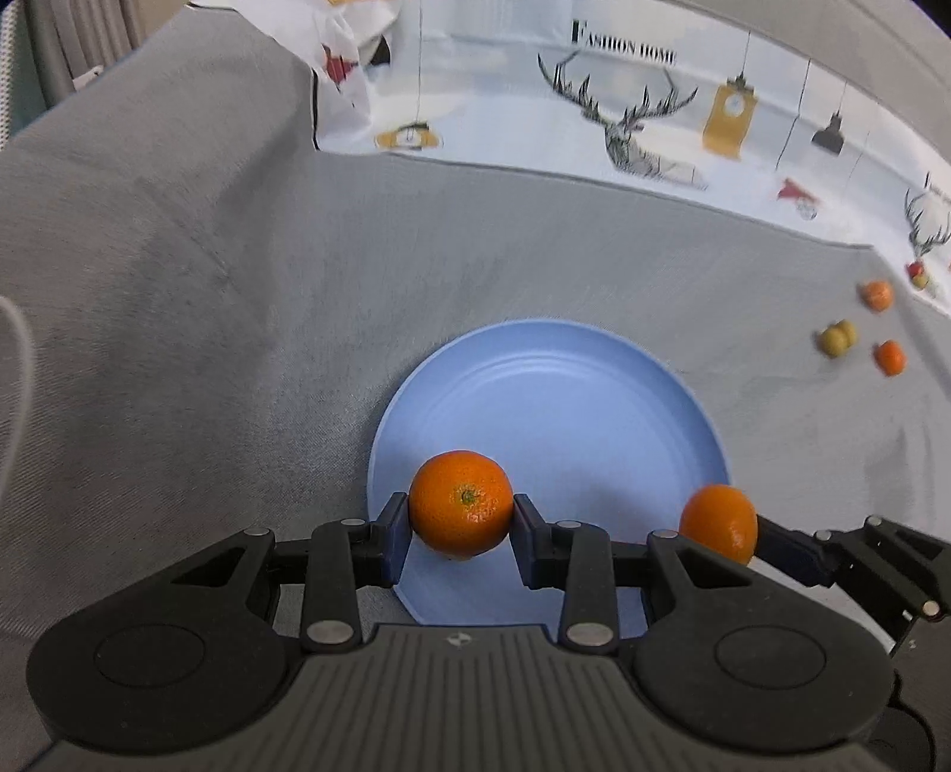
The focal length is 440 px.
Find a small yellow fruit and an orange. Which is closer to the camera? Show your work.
Small yellow fruit: at (833, 341), depth ~ 29.1 cm
Orange: at (460, 494), depth ~ 12.9 cm
Compare the depths: 12.9 < 29.1
Answer: orange
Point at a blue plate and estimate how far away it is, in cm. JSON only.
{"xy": [592, 430], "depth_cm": 24.1}
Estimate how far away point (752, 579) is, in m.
0.069
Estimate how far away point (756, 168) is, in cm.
41.6
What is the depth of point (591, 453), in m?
0.235
